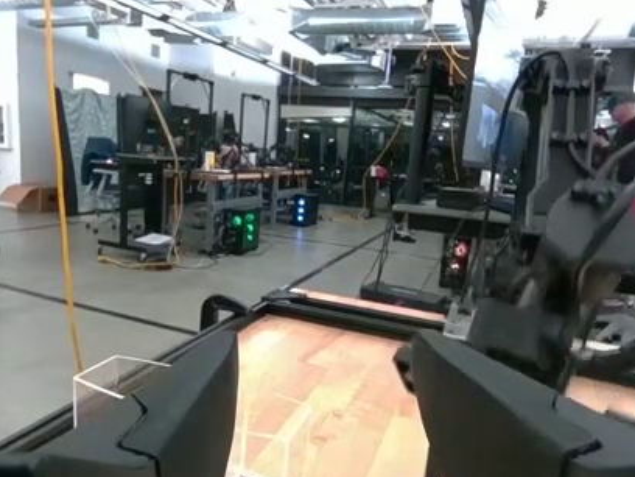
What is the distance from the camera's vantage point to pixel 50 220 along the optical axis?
5.63 meters

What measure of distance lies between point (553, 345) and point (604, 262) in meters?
0.06

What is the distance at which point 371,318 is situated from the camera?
32.20 inches

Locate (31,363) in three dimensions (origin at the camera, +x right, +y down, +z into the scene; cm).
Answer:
(-138.3, 60.5, 230.0)

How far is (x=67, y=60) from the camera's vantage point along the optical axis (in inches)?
219.95

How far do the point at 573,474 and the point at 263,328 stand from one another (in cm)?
71.3

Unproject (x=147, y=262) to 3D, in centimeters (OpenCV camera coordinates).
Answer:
(-151.2, 21.3, 434.7)

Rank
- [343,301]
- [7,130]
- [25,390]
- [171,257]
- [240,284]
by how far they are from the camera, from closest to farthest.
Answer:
[343,301] → [25,390] → [240,284] → [171,257] → [7,130]

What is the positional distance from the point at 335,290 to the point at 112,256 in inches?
81.49

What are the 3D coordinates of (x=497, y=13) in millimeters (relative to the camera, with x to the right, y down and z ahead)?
(455, -574, 1348)

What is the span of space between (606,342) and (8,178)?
6429 mm

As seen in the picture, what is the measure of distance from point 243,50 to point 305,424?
5.82 metres

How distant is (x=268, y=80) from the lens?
19.717ft

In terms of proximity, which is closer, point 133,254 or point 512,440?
point 512,440

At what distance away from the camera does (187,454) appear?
0.07 metres

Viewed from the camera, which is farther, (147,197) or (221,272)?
(147,197)

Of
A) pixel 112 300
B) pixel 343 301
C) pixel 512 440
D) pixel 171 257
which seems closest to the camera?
pixel 512 440

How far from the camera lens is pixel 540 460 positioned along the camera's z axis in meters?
0.06

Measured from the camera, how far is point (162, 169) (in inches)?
181.51

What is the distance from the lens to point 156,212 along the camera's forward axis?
4786mm

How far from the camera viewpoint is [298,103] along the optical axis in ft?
19.84

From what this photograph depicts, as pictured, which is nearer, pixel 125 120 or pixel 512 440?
pixel 512 440

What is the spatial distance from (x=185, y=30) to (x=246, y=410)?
585.0 centimetres
